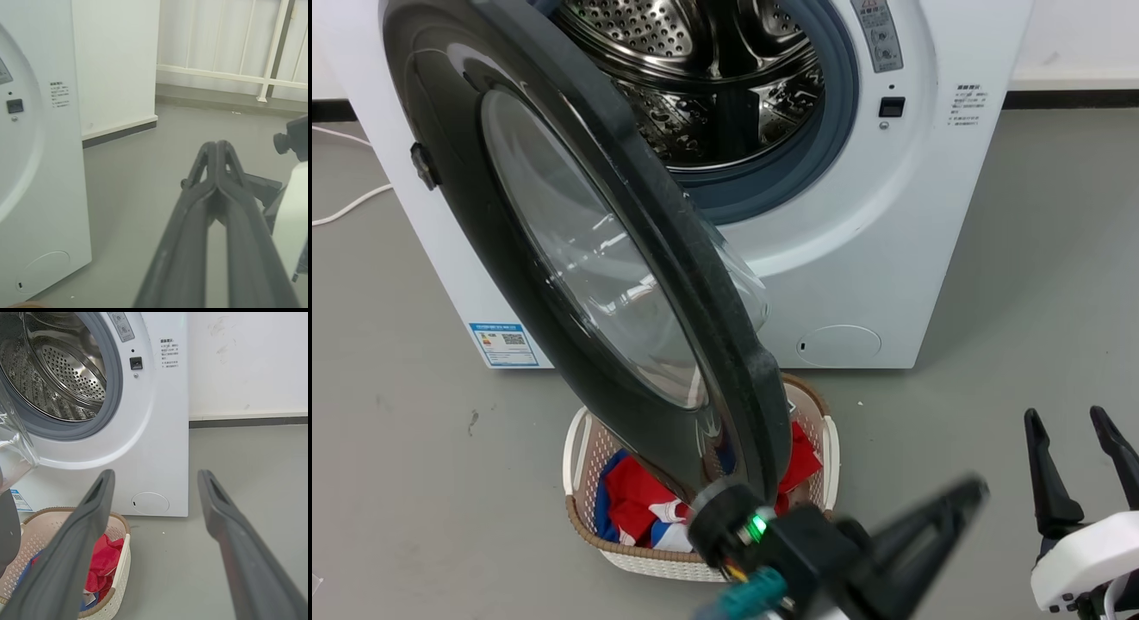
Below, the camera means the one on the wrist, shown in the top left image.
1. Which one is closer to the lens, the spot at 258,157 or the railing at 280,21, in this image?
spot at 258,157
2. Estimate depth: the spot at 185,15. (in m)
1.7
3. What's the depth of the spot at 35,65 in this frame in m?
0.4
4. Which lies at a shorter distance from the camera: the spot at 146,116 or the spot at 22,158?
spot at 22,158
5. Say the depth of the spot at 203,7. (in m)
1.6
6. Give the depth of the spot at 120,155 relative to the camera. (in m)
1.2
